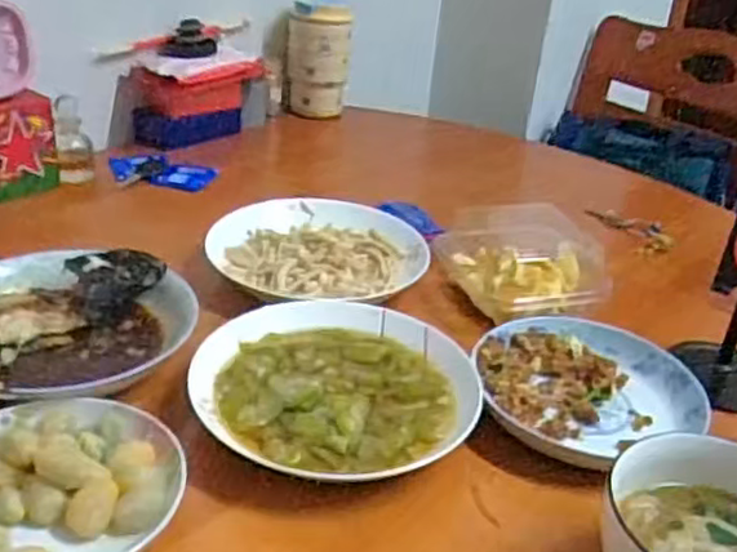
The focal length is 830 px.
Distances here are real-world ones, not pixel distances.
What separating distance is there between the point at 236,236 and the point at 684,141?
95.0 centimetres

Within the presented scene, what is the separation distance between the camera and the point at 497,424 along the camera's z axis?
2.009 ft

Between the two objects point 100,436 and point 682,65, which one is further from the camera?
point 682,65

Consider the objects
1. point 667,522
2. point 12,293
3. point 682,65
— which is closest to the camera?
point 667,522

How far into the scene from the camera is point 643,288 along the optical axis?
92.2cm

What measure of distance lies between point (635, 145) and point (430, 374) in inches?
40.51

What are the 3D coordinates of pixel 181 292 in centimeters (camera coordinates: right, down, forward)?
(-15.3, 1.3, 68.3)

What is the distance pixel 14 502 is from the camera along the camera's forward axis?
19.20 inches

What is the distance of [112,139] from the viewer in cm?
109.0

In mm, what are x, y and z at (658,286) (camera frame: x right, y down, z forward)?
(319, 12, 914)

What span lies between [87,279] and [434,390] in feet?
0.955

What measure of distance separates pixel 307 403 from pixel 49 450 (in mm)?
178

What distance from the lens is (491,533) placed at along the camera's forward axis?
1.734ft

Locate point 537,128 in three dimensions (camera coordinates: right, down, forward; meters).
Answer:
(0.312, -0.273, 1.538)

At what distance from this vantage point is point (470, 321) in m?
0.782

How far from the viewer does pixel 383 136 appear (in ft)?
4.226

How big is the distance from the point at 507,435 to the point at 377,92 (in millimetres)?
1075

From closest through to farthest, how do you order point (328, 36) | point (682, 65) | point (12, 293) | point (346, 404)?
point (346, 404) → point (12, 293) → point (328, 36) → point (682, 65)

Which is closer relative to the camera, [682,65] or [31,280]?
[31,280]

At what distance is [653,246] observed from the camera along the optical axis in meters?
0.941

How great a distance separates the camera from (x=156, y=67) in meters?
1.051

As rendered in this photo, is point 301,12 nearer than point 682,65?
Yes

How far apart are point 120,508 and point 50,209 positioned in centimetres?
51.9
